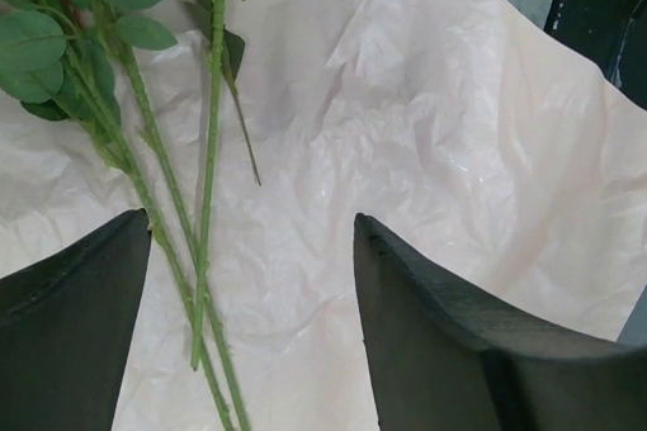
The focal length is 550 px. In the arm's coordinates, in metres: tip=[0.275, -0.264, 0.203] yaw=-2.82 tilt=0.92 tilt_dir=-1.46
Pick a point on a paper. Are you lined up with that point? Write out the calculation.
Paper: pixel (439, 124)
Spot straight below the gripper: (181, 191)
Gap right in the image ≈ 0.160 m
Gap up in the image ≈ 0.043 m
Image right, in the arm's axes = (cos(yaw), sin(yaw)) = (cos(-2.82), sin(-2.82)) = (-0.949, -0.316)
Image up, in the arm's axes = (-sin(yaw), cos(yaw)) = (0.316, -0.949)
Move = gap right × image right + gap up × image up = 0.160 × (-0.949, -0.316) + 0.043 × (0.316, -0.949) = (-0.138, -0.091) m
Goal = tip + move = (0.275, -0.264) + (-0.138, -0.091) = (0.137, -0.355) m
Distance to move = √((-0.138)² + (-0.091)²) = 0.165 m
Lined up (within 0.02 m)? 0.165 ≥ 0.02, so no
